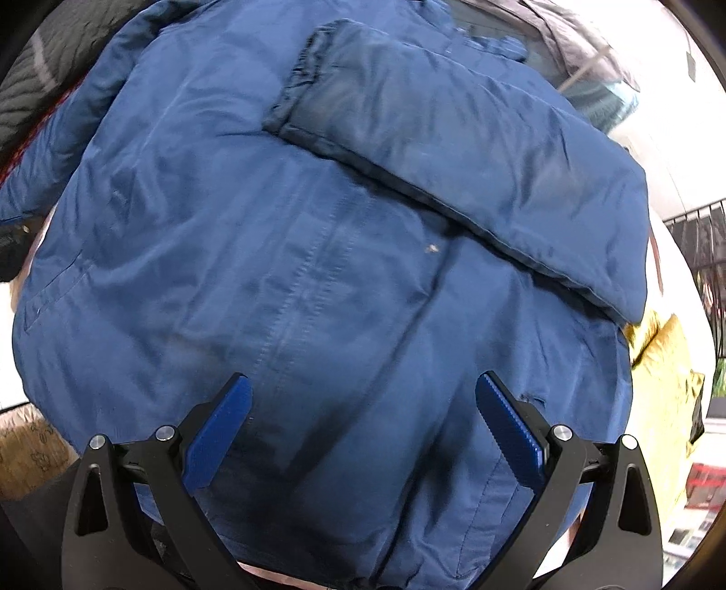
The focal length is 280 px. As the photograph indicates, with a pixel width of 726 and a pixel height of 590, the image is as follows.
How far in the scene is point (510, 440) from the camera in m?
0.075

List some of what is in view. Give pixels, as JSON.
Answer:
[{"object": "large blue padded jacket", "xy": [318, 254]}, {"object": "cardboard box", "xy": [27, 449]}]

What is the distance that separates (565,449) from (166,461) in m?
0.109

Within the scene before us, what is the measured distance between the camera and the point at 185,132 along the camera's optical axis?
17.0 centimetres

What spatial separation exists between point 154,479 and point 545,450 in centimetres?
10.4

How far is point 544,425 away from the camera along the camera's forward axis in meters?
0.068

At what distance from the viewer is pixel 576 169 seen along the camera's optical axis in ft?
0.656

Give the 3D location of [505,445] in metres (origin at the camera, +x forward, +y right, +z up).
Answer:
(0.079, 0.052, -0.054)

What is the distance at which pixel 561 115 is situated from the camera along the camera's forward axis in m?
0.210

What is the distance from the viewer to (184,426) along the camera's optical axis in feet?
0.220

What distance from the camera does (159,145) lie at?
0.164 metres

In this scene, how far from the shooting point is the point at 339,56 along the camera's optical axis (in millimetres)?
200

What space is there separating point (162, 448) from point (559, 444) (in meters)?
0.113

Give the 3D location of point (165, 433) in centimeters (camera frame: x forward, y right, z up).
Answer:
(6.1, -5.8, -4.2)
